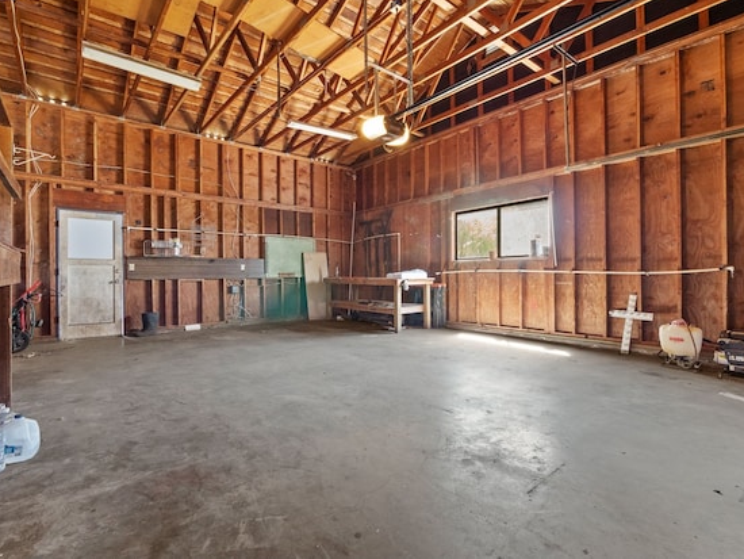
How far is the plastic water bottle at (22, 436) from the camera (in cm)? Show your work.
Opposite edges: (20, 414), (20, 462)
Real size ~ 29.8 cm
Size in pixels = 462 - 414 = 48 px
Focal length ~ 360 px
Depth = focal length * real size / size in pixels = 360 * 29.8 / 48 = 223.5 cm
